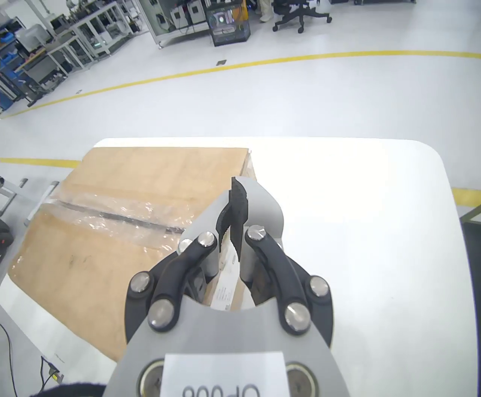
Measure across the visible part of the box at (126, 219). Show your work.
Physical size ≈ 24.2 cm
Edges: (55, 316), (180, 148)
Size in the image = √((180 − 55)² + (316 − 148)²) = 209 px
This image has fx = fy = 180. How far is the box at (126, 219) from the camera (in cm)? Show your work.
Depth = focal length × physical size ÷ size in the image = 180 × 24.2 ÷ 209 = 20.8 cm
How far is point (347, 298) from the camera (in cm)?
24.8
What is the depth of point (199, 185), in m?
0.208
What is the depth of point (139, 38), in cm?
344.6
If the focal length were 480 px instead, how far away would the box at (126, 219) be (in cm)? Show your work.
Depth = focal length × physical size ÷ size in the image = 480 × 24.2 ÷ 209 = 55.6 cm
